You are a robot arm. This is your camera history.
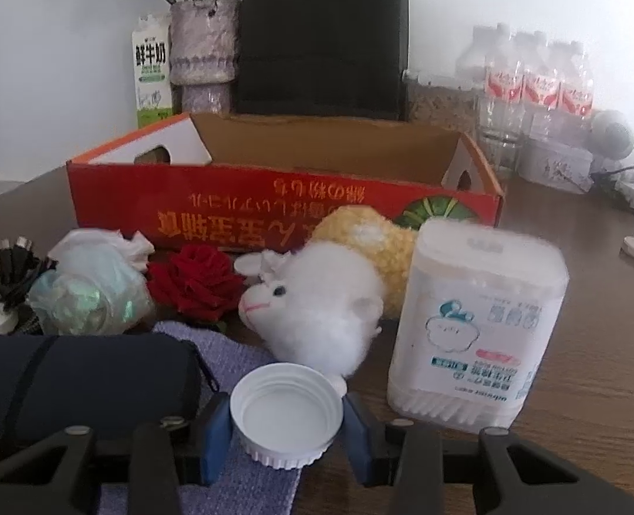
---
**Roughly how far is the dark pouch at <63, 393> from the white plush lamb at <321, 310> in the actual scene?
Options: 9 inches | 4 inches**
4 inches

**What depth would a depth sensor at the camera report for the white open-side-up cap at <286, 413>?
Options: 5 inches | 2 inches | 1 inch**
5 inches

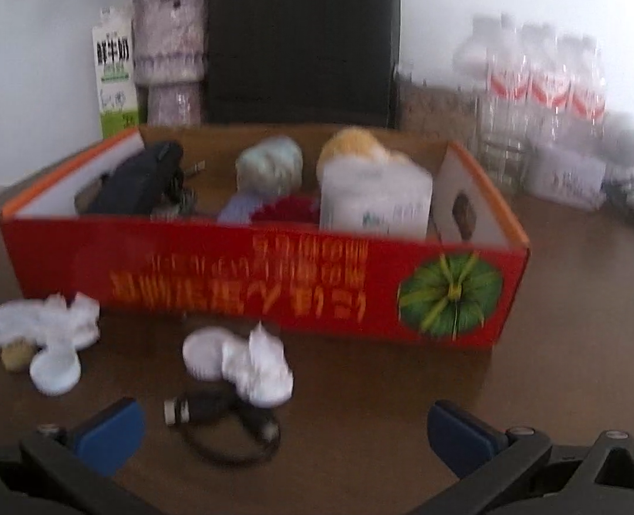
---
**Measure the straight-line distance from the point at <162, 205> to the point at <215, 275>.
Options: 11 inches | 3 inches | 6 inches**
6 inches

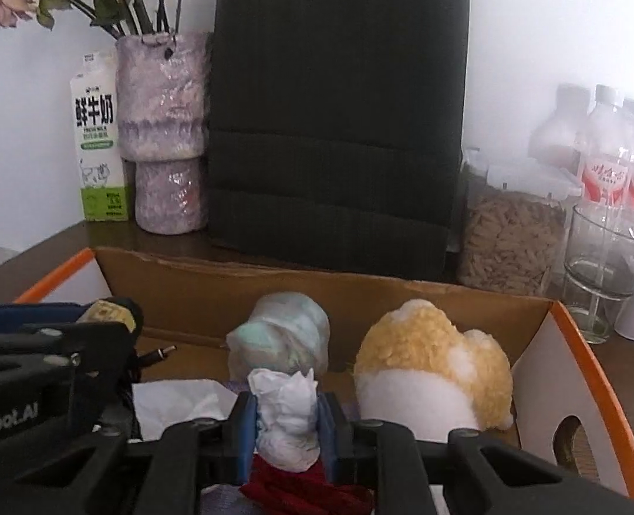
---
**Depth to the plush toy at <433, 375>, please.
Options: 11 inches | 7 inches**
7 inches

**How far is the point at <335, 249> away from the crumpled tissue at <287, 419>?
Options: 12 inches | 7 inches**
12 inches

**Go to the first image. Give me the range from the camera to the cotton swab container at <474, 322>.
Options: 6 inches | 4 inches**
6 inches

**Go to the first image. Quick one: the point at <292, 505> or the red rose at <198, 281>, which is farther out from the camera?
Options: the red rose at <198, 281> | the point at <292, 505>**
the red rose at <198, 281>

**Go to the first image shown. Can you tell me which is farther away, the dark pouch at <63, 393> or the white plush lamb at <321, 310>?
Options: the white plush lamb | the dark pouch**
the white plush lamb

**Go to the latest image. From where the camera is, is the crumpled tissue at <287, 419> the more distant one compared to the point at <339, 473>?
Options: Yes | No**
Yes

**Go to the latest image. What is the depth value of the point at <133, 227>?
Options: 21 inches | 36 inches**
21 inches

